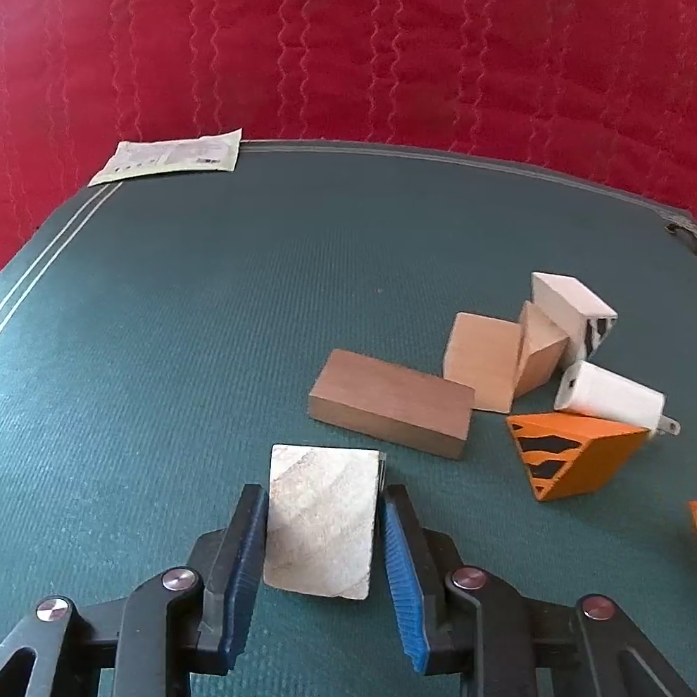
### What would the brown wooden block @ column 359, row 392 measure tip to tip? Answer in a sentence.
I'd put the brown wooden block @ column 359, row 392 at 5.9 cm.

### What would you say the width of the brown wooden block @ column 359, row 392 is? Answer in a sentence.
My estimate is 2.9 cm.

### How distant is the pale speckled stone-like block @ column 324, row 491 from the brown wooden block @ column 359, row 392? Tell me briefly.
roughly 5.6 cm

### Need the farther of the brown wooden block @ column 359, row 392 and the pale speckled stone-like block @ column 324, row 491 from the camera. Tell me briefly.
The brown wooden block, by depth.

